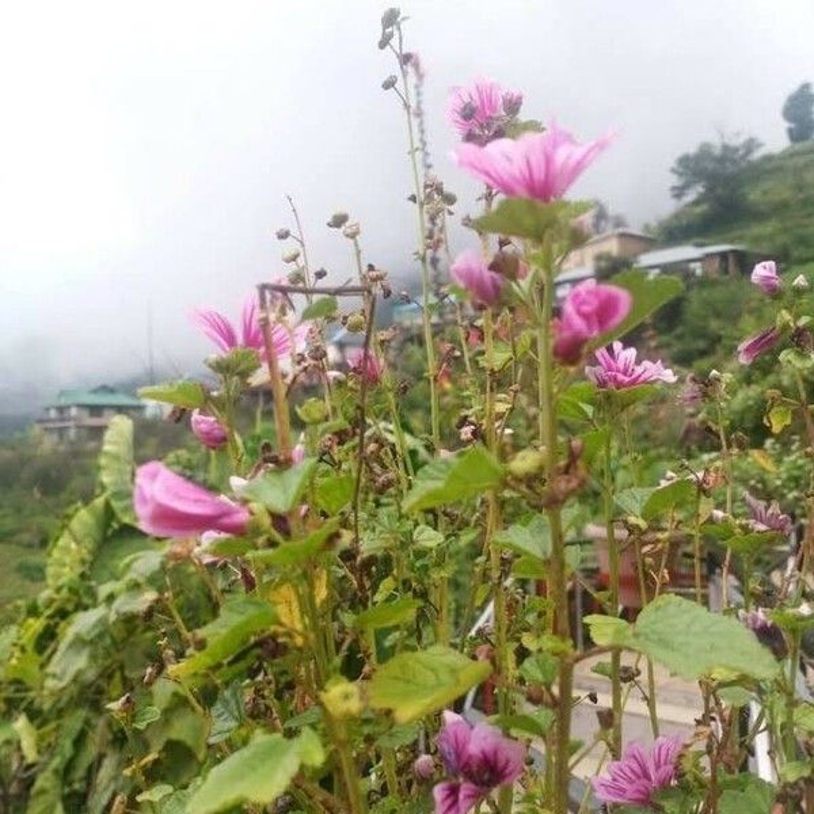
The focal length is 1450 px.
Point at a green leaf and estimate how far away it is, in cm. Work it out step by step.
Position in the image: (687, 639)
Edge pixels: (585, 619), (776, 662)
Size in the image = √((776 - 585)² + (662 - 619)²) = 196 px
Real size ≈ 9.4 cm
Distance = focal length · real size / size in the image = 1450 · 9.4 / 196 = 69.5 cm
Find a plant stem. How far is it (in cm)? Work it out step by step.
Position in the image: (419, 250)
Edge pixels: (399, 26), (436, 453)
Size in the image = √((436 - 399)² + (453 - 26)²) = 429 px
Real size ≈ 23.9 cm
Distance = focal length · real size / size in the image = 1450 · 23.9 / 429 = 80.8 cm
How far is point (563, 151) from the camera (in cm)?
69.7
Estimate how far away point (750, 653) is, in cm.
68.7
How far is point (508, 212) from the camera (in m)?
0.69
